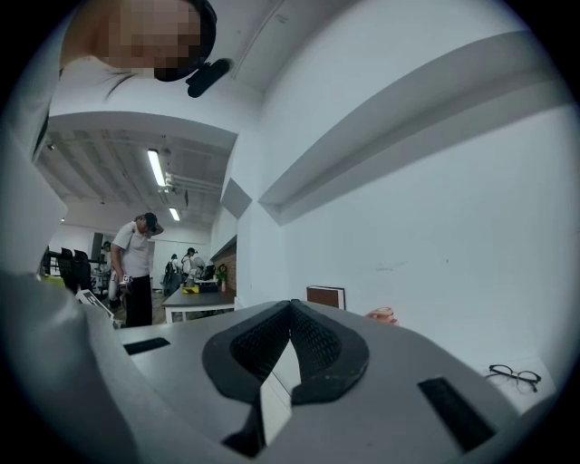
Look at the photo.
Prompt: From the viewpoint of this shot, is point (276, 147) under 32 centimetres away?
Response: No

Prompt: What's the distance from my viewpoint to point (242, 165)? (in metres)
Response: Roughly 0.824 metres.

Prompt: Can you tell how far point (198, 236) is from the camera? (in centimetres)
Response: 523.5 centimetres, roughly.

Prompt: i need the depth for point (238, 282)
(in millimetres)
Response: Its depth is about 912 millimetres.

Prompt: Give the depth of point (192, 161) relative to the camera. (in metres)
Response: 2.278 metres, roughly.

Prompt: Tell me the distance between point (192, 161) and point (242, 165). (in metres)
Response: That's roughly 2.452 metres.

